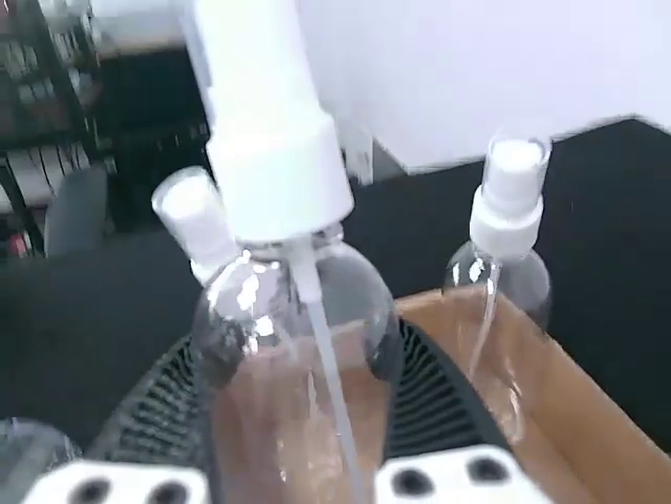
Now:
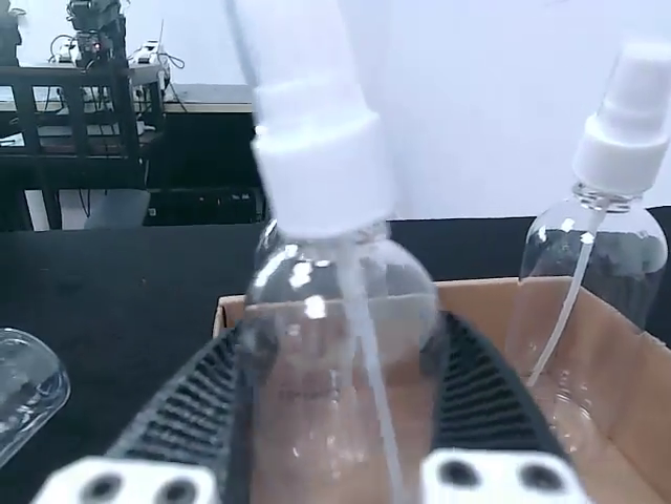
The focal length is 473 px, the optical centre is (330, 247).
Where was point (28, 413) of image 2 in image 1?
hidden
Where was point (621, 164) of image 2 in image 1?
[504, 239]
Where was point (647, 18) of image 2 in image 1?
out of view
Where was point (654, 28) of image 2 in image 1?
out of view
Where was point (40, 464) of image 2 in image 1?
out of view
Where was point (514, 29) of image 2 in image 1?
out of view
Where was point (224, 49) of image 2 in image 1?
out of view
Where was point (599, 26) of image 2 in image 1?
out of view
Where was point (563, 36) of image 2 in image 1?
out of view
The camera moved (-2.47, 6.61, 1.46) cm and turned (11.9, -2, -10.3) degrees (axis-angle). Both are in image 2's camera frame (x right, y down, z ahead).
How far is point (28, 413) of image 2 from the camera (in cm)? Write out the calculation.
Same point in image 1: hidden, so can't triangulate
Depth ≈ 18.4 cm
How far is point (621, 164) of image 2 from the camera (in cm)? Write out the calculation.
Same point in image 1: (504, 239)
Lens distortion: small
With the camera's turn undone = (504, 239) rotated by (-11.9, 2, 10.3) degrees = (517, 373)
Shift in y = 373 - 164 = 209 px
Pixels from centre = 373 - 247 = 126 px
Depth = (focal length × move down - pixels from centre × move ahead) / shift = (473 × 6.61 - 126 × 1.46) / 209 = (3126.53 - 183.96) / 209 = 2942.57 / 209 = 14.1 cm
